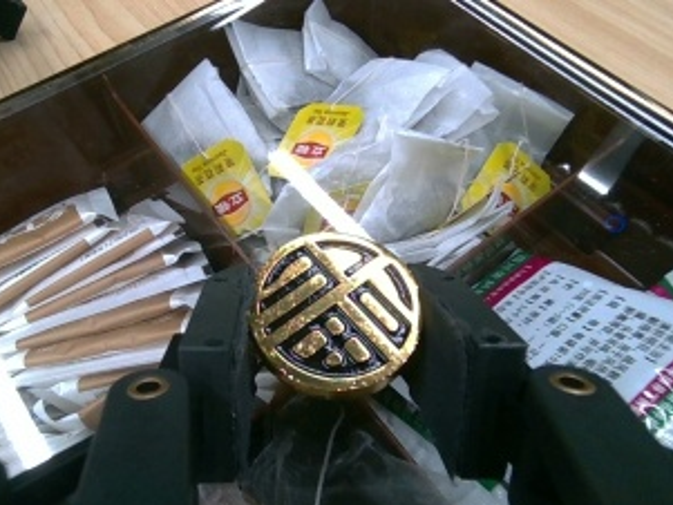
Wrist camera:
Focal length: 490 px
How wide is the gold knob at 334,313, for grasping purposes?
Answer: 2.9 cm
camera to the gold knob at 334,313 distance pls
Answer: 8.7 cm
